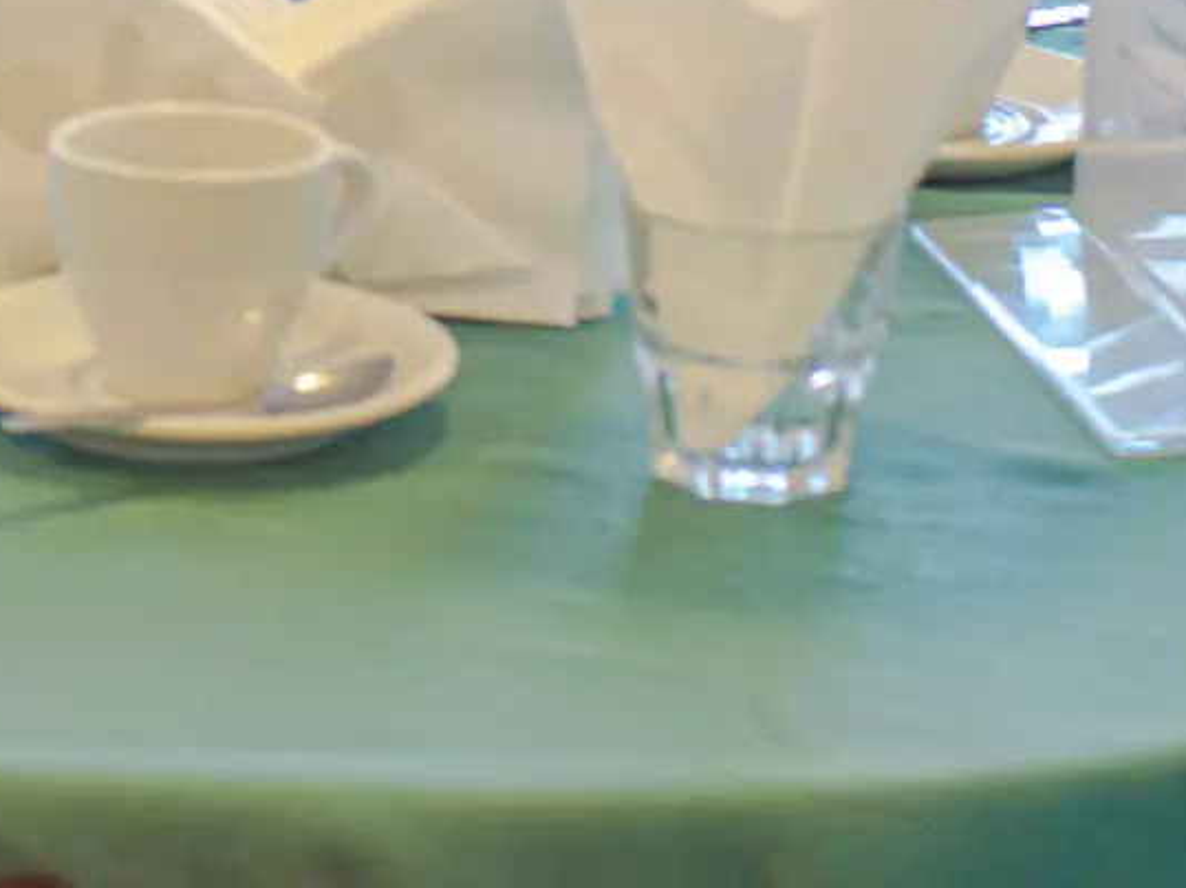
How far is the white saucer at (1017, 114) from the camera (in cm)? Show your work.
Edge pixels: (1071, 54), (969, 181)
Real size parallel to the image plane ~ 5.0 cm
Size in the image = sqrt((1071 - 969)**2 + (181 - 54)**2) = 163 px
Focal length ~ 7640 px
Distance from the camera = focal length * real size / size in the image = 7640 * 5.0 / 163 = 234.4 cm
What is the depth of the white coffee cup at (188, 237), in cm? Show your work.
Edge pixels: (46, 183), (370, 183)
Real size parallel to the image plane ~ 8.7 cm
Size in the image = 370 - 46 = 324 px
Distance from the camera = focal length * real size / size in the image = 7640 * 8.7 / 324 = 205.1 cm
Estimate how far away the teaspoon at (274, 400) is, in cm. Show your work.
Edge pixels: (9, 433), (395, 370)
Real size parallel to the image plane ~ 10.7 cm
Size in the image = sqrt((395 - 9)**2 + (433 - 370)**2) = 391 px
Distance from the camera = focal length * real size / size in the image = 7640 * 10.7 / 391 = 209.1 cm
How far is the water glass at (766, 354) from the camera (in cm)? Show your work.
Edge pixels: (766, 232), (766, 504)
Real size parallel to the image plane ~ 7.2 cm
Size in the image = 504 - 232 = 272 px
Distance from the camera = focal length * real size / size in the image = 7640 * 7.2 / 272 = 202.2 cm
